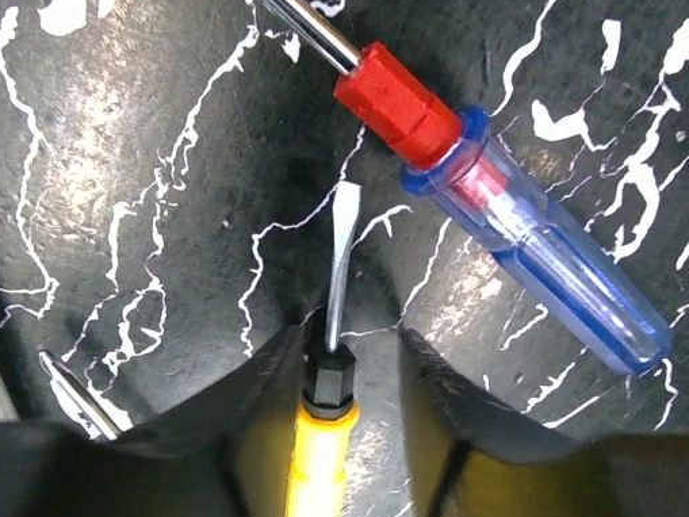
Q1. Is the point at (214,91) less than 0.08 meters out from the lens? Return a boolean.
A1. false

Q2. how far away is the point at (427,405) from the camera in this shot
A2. Roughly 0.092 meters.

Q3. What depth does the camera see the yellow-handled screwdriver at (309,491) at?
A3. Approximately 0.157 meters.

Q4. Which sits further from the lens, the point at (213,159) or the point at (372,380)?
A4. The point at (372,380), I'd say.

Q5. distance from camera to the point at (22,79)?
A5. The point at (22,79) sits about 0.112 meters away.

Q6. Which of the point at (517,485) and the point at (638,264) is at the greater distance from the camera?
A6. It would be the point at (638,264).

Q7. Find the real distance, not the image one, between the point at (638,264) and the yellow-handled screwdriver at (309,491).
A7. Just about 0.119 meters.

